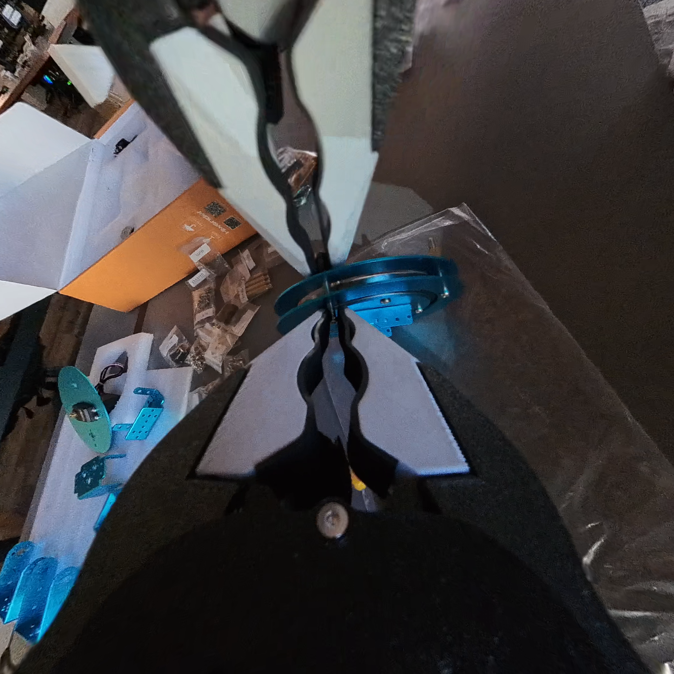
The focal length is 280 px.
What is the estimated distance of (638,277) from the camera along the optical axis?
0.18 meters

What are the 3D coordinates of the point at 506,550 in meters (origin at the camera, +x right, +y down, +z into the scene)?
(0.029, 0.036, 0.048)

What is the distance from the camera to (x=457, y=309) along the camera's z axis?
8.72 inches

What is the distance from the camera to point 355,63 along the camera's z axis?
0.09 meters

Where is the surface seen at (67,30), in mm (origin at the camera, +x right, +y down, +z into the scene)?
(-1943, -2211, 2042)

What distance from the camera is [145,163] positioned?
41.2cm

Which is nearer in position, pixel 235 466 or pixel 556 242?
pixel 235 466

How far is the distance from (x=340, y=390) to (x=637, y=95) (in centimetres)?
31.3

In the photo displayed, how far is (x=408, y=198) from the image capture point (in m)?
0.27

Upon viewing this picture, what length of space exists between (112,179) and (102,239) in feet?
0.43

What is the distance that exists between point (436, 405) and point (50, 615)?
19.22 inches

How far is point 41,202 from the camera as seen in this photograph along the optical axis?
0.49 meters

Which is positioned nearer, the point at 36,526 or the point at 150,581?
the point at 150,581

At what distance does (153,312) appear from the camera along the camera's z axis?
16.47 inches

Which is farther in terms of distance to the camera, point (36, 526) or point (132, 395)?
point (36, 526)

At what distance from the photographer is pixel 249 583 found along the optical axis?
0.04m

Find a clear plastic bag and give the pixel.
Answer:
[547, 364]

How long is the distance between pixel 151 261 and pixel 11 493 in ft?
9.38
